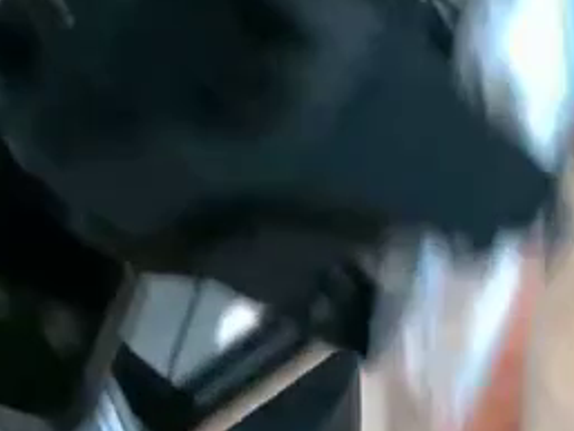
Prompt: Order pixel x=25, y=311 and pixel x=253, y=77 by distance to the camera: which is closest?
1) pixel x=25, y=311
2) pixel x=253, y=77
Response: 2

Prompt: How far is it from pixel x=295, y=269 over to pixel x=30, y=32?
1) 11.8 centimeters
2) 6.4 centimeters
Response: 2

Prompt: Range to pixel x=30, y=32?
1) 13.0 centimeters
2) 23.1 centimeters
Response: 1

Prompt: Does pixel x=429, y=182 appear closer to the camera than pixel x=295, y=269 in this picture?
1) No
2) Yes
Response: 2

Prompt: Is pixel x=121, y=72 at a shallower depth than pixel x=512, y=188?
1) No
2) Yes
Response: 1

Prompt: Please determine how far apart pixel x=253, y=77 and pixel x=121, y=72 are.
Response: 2.1 centimeters.

